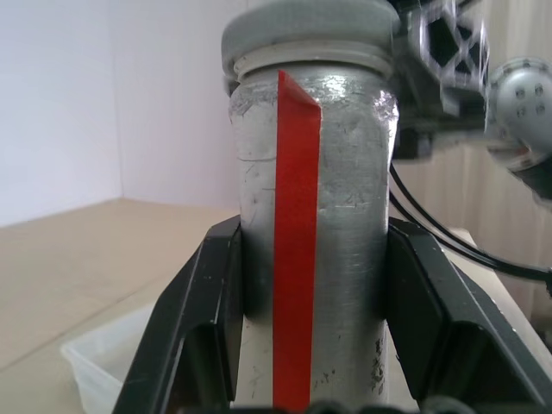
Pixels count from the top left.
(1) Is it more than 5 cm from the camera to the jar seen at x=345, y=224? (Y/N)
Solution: Y
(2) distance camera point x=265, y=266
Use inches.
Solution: approximately 3.1 in
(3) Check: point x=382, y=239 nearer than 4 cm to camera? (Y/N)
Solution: N
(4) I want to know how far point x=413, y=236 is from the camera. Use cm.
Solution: approximately 7.9 cm
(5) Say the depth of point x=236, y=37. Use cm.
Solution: approximately 7.7 cm
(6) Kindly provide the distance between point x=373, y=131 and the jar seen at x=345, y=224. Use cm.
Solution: approximately 2.2 cm
